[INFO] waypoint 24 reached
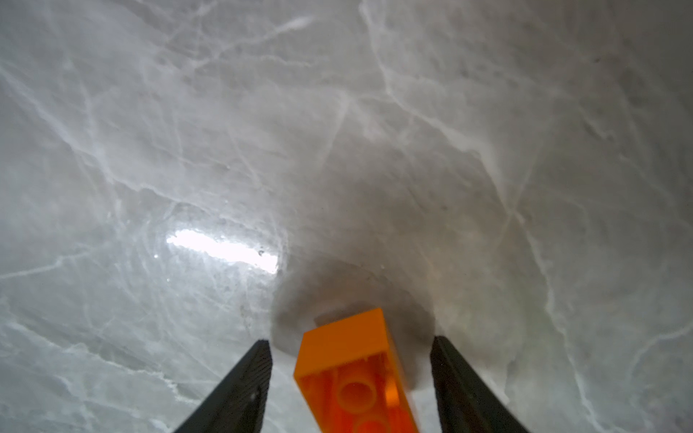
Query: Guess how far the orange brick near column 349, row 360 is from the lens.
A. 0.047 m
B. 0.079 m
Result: B
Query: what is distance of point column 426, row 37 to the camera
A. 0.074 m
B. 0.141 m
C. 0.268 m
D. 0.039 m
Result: A
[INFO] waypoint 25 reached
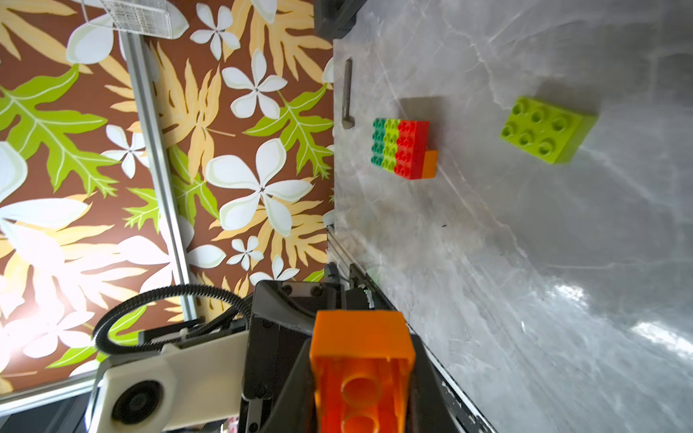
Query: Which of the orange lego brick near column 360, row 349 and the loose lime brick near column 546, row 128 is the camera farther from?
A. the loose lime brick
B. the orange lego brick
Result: A
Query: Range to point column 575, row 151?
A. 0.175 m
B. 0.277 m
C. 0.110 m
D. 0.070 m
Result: A
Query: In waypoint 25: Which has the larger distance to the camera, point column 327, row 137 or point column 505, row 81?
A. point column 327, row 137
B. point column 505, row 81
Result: A
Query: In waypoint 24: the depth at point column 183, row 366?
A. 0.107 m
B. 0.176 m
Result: A
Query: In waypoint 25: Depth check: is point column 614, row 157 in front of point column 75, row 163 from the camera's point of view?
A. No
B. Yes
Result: B
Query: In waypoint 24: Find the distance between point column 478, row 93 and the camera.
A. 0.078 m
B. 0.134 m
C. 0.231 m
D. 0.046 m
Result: A
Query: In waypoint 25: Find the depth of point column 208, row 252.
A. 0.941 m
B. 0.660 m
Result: B
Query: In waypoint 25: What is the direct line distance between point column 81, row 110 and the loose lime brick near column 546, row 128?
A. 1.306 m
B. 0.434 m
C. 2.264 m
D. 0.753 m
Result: D
